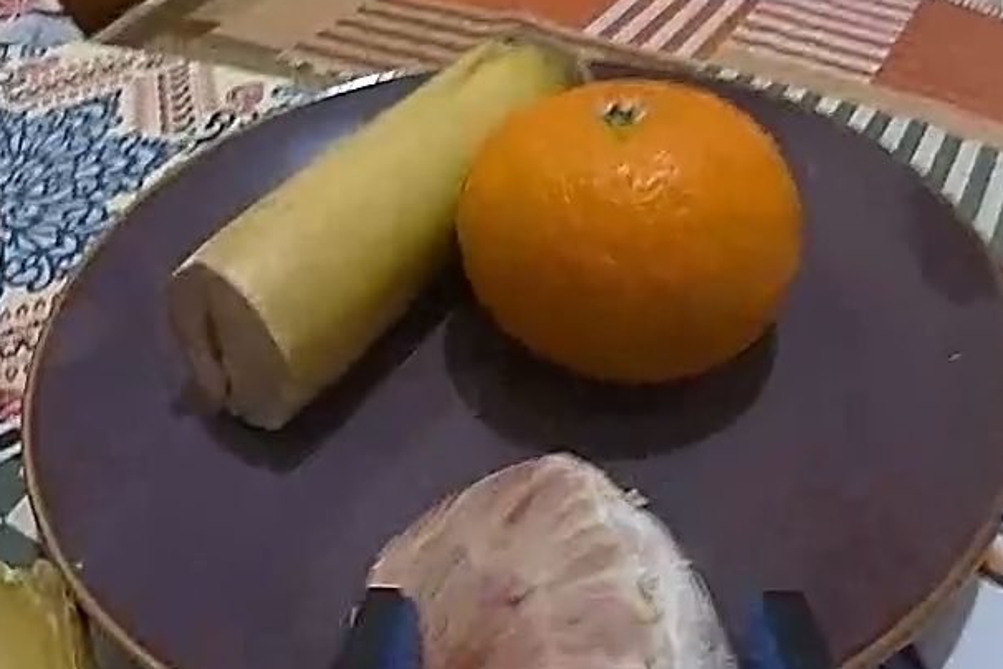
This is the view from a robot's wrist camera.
To push the dark purple plate at (904, 338) off the nearer of the photo's left and right edges, which side of it do I poke, right or left?
Answer:
left
Sorting the image centre and the dark purple plate at (904, 338) by x descending, which comes first, the object or the centre?
Answer:
the object
